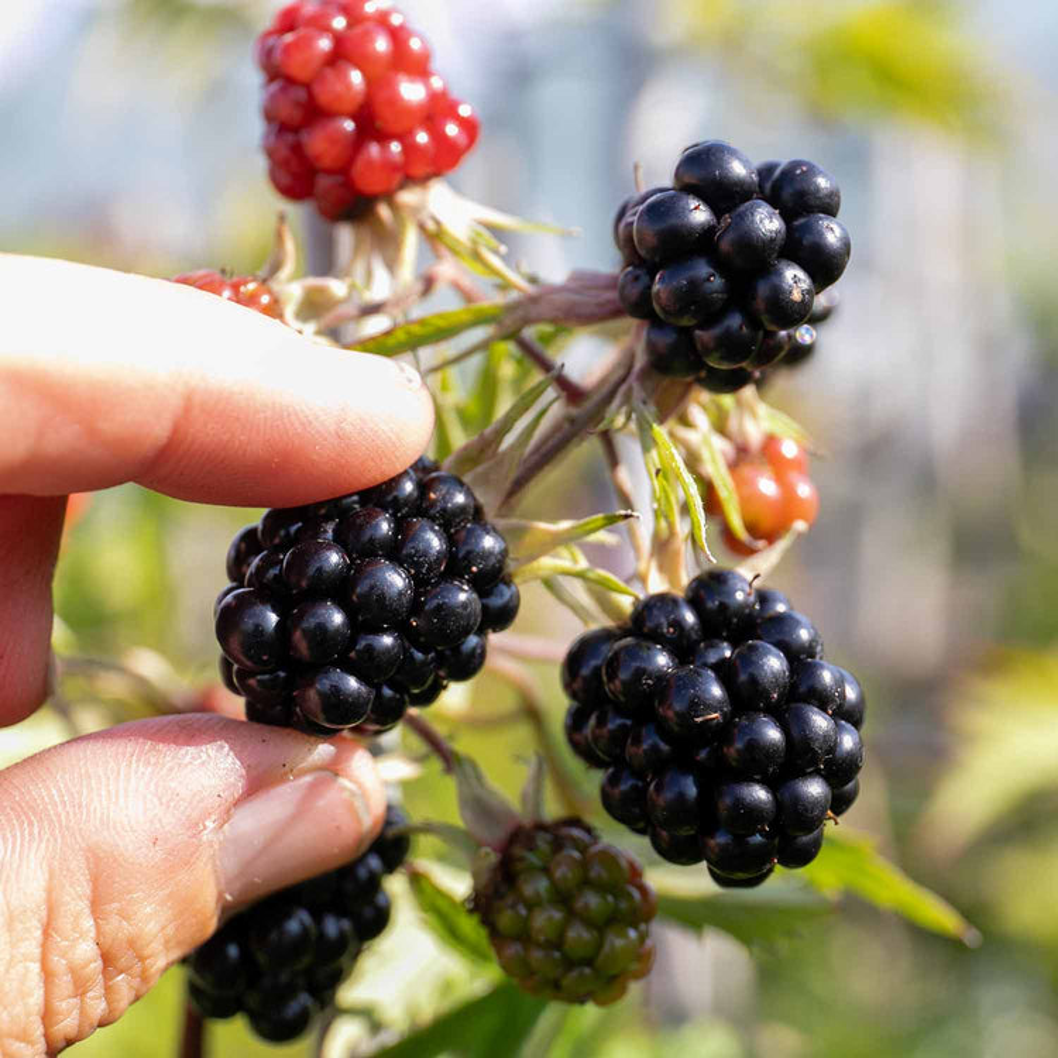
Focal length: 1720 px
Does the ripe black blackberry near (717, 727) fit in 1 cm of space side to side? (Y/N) N
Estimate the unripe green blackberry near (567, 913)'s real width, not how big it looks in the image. Somewhere near 1.4 cm.
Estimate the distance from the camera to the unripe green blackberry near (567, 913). 14.6 cm, roughly.
